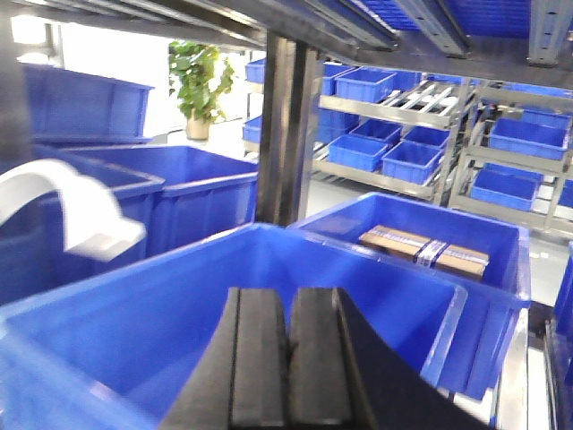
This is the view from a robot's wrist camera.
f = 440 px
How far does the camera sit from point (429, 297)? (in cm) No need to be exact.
59
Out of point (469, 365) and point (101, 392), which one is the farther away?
point (469, 365)
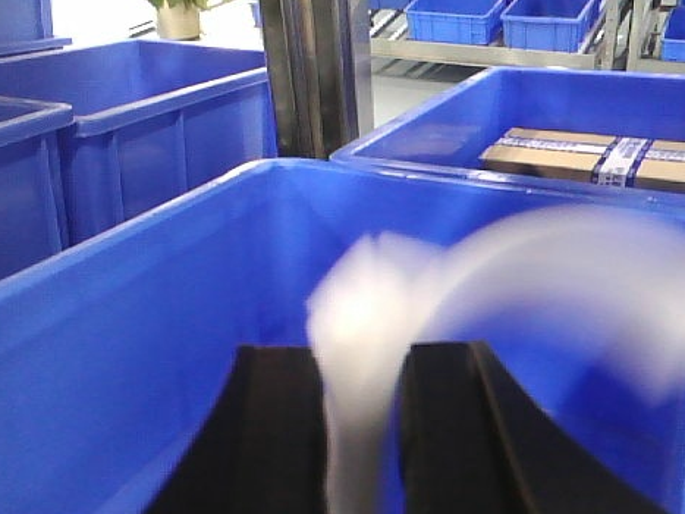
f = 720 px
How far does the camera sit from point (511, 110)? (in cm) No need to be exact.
92
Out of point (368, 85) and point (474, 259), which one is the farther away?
point (368, 85)
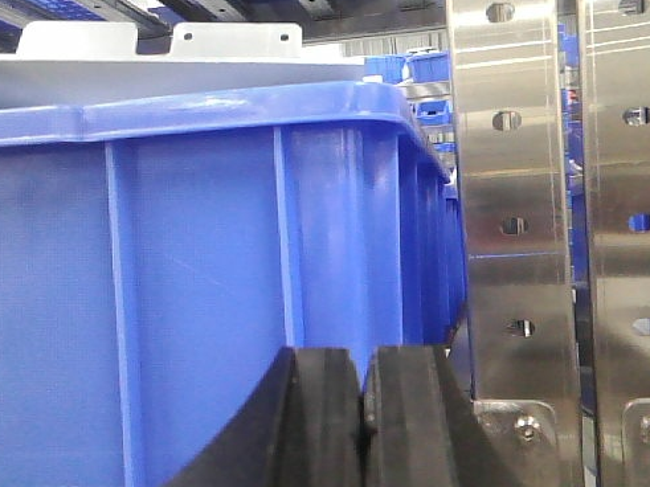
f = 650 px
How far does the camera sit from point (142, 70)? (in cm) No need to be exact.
27
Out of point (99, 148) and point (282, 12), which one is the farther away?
point (282, 12)
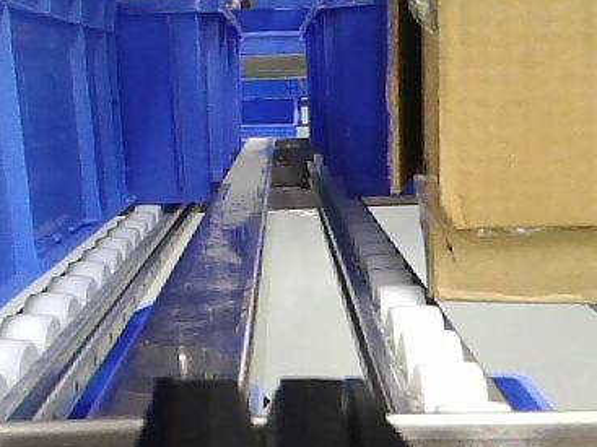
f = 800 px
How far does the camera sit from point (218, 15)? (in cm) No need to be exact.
70
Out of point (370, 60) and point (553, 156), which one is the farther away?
point (370, 60)
